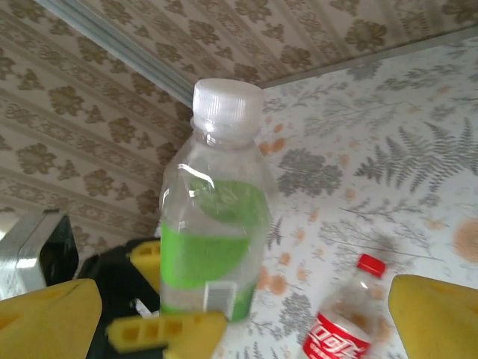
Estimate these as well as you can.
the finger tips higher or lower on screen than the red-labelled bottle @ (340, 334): Higher
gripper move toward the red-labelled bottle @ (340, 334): Right by 10.2 cm; down by 19.7 cm; forward by 13.0 cm
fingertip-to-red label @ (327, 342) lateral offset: Right by 8.9 cm
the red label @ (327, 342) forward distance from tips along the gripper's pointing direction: 13.0 cm
